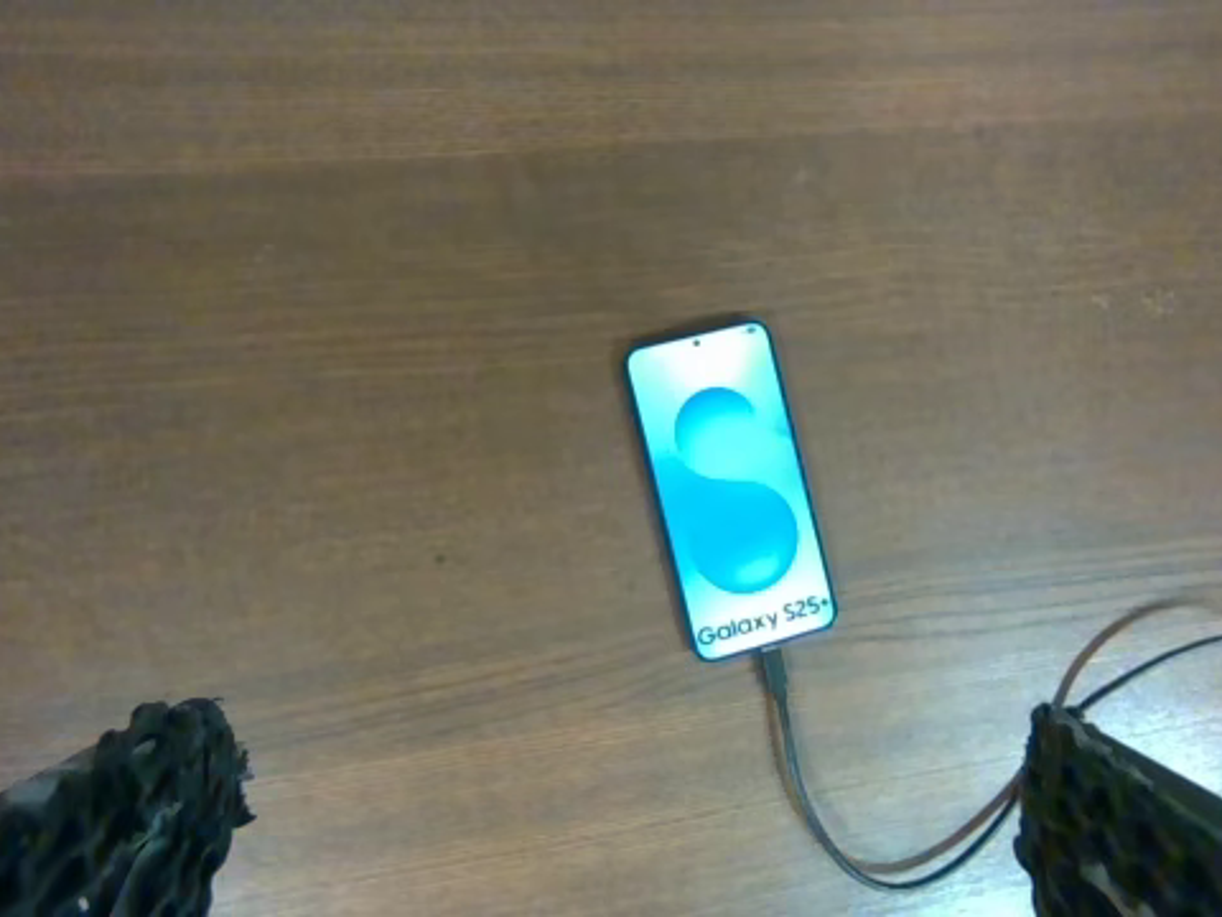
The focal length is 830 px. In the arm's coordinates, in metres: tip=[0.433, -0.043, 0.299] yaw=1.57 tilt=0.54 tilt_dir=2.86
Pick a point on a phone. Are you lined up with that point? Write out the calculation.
Phone: at (703, 378)
Going straight down, the gripper lands at: (538, 565)
Gap right in the image: about 0.078 m
Gap up in the image: about 0.092 m
Image right, in the arm's axes = (cos(yaw), sin(yaw)) = (cos(1.57), sin(1.57)) = (0.001, 1.000)
Image up, in the arm's axes = (-sin(yaw), cos(yaw)) = (-1.000, 0.001)
Move = gap right * image right + gap up * image up = 0.078 * (0.001, 1.000) + 0.092 * (-1.000, 0.001) = (-0.092, 0.078) m
Target = tip + move = (0.433, -0.043) + (-0.092, 0.078) = (0.341, 0.035) m
Length of the move = sqrt((-0.092)^2 + 0.078^2) = 0.121 m
Lined up (within 0.02 m)? 0.121 >= 0.02, so no
